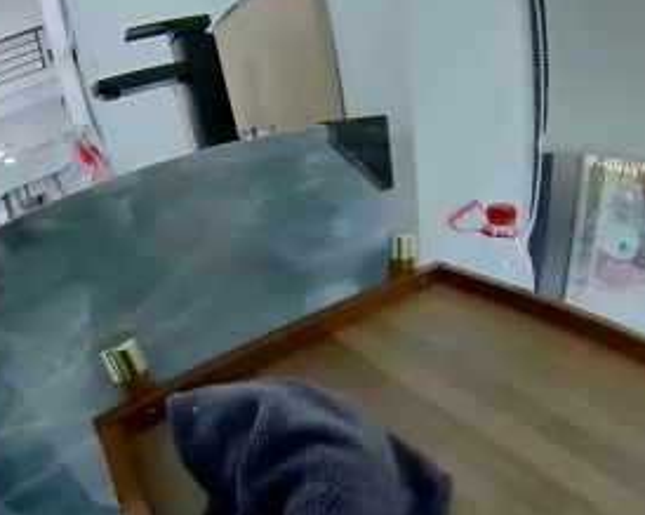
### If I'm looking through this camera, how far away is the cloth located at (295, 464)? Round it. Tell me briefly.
That's 0.09 m.

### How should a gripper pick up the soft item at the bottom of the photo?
Pinch a raised fold and lift gently.

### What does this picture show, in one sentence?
A dark grey cloth rests on a wooden surface with a raised rim, next to a grey-green marbled panel, with a black tap and a red-capped bottle behind.

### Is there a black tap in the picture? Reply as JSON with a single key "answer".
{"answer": "yes"}

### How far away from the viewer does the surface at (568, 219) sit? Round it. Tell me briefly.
I'd estimate 0.52 m.

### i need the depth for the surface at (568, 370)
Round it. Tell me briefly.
The camera is 0.18 m from the surface at (568, 370).

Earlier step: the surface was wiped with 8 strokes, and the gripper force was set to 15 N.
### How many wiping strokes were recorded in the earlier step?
The earlier step recorded 8 strokes.

